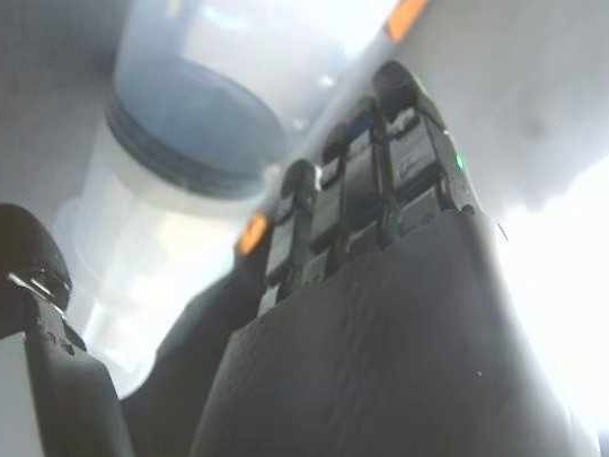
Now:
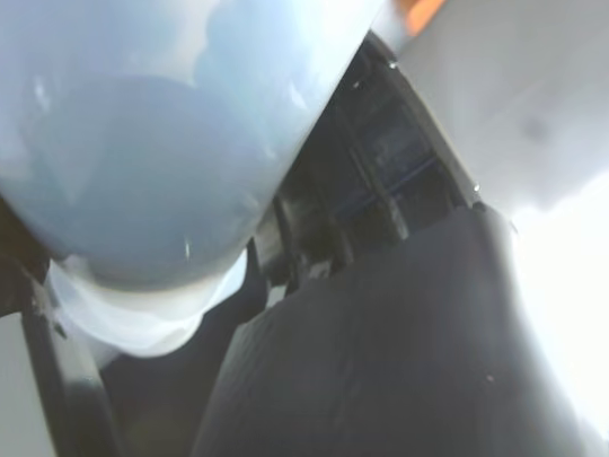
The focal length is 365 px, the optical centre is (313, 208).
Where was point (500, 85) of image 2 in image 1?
[484, 85]
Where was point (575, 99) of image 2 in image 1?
[558, 93]
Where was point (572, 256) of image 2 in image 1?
[572, 249]
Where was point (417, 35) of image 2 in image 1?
[401, 42]
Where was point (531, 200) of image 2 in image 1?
[526, 195]
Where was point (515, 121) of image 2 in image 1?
[503, 118]
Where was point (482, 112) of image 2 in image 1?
[470, 112]
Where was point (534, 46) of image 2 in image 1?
[513, 46]
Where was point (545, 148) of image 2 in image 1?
[534, 142]
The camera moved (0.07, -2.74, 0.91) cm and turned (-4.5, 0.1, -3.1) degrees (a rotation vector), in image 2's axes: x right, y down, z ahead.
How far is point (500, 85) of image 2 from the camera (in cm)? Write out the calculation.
Match in image 1: (484, 85)
Lens distortion: small
Corrected for the turn = (484, 85) rotated by (4.5, -0.1, 3.1) degrees = (496, 62)
Parallax in y = 62 - 85 = -23 px
Pixels from centre = 62 - 208 = -146 px
Depth = (focal length * move down - pixels from centre * move ahead) / parallax = (365 * (-2.74) - (-146) * 0.91) / (-23) = (-1000.1 - (-132.86)) / (-23) = -867.24 / (-23) = 37.7 cm
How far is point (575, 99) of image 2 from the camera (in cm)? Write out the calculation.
Match in image 1: (558, 93)
Lens distortion: small
Corrected for the turn = (558, 93) rotated by (4.5, -0.1, 3.1) degrees = (570, 75)
Parallax in y = 75 - 99 = -24 px
Pixels from centre = 75 - 208 = -133 px
Depth = (focal length * move down - pixels from centre * move ahead) / parallax = (365 * (-2.74) - (-133) * 0.91) / (-24) = (-1000.1 - (-121.03)) / (-24) = -879.07 / (-24) = 36.6 cm
